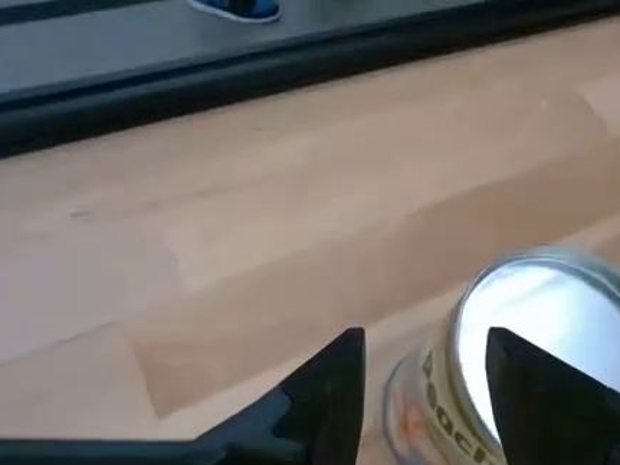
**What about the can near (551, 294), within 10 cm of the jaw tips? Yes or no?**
Yes.

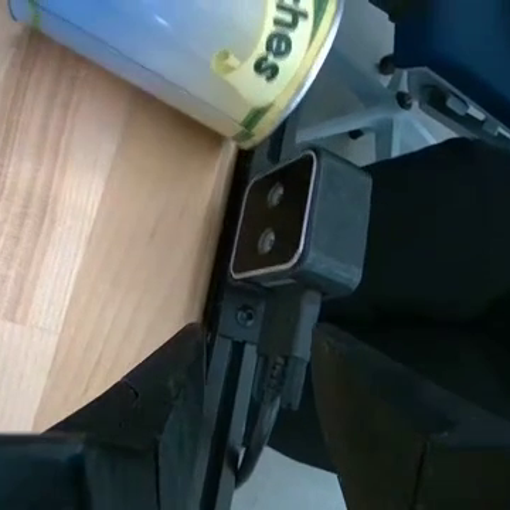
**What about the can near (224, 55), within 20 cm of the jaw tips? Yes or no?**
Yes.

